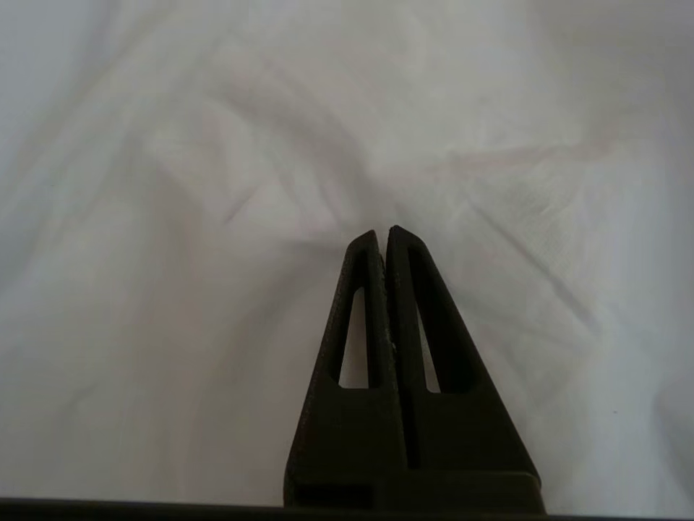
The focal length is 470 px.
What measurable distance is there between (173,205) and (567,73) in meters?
0.136

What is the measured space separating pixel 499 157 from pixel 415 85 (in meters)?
0.037

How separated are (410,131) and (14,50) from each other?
13.2 cm

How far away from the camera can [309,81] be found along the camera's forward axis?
155 mm

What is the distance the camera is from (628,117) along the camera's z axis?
0.151 meters

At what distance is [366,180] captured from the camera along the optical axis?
14.2cm

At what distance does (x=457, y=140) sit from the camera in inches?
5.79

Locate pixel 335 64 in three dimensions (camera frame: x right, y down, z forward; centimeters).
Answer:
(-0.4, -6.5, 15.8)

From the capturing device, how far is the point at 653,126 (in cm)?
14.9

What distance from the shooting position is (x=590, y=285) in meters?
0.128

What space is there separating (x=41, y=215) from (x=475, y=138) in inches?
5.40

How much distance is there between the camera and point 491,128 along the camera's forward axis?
14.9 cm

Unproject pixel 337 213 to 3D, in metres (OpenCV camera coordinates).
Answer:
(-0.003, -0.014, 0.141)

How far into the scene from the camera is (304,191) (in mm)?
143

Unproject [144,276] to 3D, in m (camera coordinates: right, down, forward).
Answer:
(-0.060, 0.005, 0.139)

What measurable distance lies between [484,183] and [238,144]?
77mm

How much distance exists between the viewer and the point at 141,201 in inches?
5.75

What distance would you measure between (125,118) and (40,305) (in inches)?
2.55
